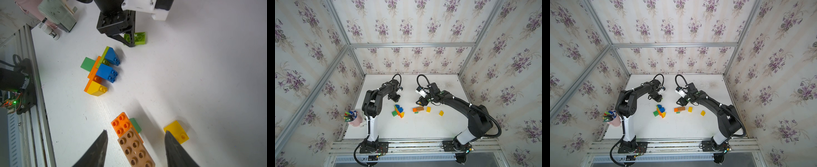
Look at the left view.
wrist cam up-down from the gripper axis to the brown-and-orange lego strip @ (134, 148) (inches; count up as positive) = -3
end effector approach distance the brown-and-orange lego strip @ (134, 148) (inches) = 1
